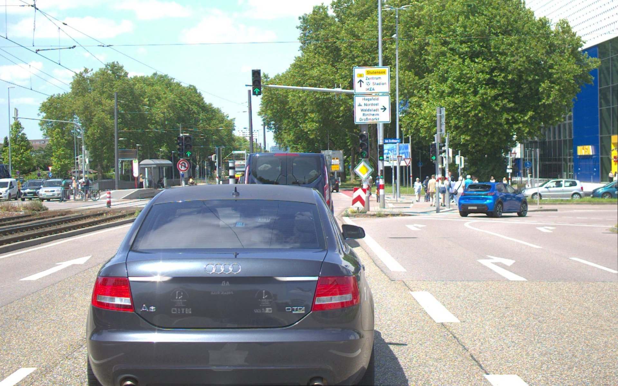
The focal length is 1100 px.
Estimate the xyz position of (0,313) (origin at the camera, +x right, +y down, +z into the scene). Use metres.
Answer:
(-3.35, 1.35, 12.03)

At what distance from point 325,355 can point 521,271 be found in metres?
11.7

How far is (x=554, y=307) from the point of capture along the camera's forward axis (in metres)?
12.8

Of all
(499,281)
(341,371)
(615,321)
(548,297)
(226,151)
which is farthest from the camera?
(226,151)

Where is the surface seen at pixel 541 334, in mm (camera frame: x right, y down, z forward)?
(2266, 1395, 10670)

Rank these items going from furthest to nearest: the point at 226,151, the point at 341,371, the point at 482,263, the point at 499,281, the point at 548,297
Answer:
1. the point at 226,151
2. the point at 482,263
3. the point at 499,281
4. the point at 548,297
5. the point at 341,371

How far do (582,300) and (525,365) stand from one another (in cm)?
503

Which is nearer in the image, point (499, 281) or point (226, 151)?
point (499, 281)

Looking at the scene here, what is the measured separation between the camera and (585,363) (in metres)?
9.00

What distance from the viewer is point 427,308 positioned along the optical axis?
12.5m

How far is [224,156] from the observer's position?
77.0m

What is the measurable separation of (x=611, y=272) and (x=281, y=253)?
11992 millimetres

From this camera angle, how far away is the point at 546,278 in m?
16.3

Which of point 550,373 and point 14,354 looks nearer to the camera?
point 550,373

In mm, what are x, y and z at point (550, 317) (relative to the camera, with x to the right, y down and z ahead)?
(2592, 1359, 11752)

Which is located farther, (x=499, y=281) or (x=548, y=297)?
(x=499, y=281)

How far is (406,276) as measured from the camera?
16.4 m

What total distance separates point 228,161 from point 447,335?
67010mm

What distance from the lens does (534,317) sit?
11795 millimetres

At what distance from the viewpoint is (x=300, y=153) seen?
2235 cm

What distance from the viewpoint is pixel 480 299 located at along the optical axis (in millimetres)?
13597

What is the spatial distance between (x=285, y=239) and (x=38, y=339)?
3.78 metres

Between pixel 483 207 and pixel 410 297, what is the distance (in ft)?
102
